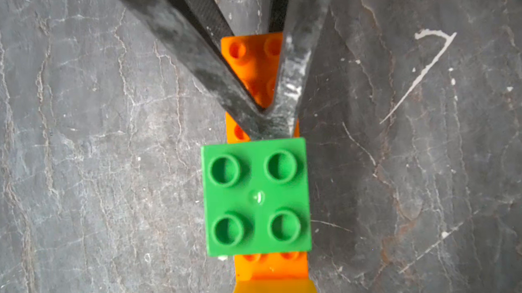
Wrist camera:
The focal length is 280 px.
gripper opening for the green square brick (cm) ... 3.1
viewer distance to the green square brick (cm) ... 8.2
